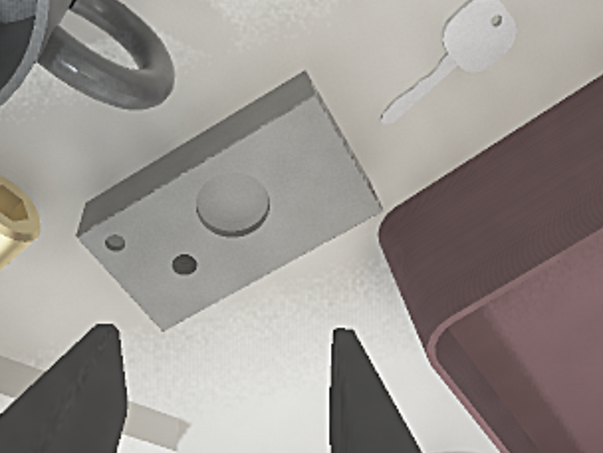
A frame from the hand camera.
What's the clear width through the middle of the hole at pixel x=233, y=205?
2.5cm

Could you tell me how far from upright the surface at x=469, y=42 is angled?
90 degrees

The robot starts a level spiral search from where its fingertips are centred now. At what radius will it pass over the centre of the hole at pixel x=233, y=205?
4.6cm

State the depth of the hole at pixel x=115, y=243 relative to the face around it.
0.4cm

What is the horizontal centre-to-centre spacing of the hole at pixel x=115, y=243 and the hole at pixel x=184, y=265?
2.5cm

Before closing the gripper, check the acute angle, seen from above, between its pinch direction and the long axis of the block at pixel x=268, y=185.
30 degrees

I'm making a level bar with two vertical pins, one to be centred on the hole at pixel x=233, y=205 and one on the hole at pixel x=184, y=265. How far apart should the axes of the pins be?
3.0cm

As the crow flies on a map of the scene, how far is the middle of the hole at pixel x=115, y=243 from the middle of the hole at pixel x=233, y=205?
4.3cm

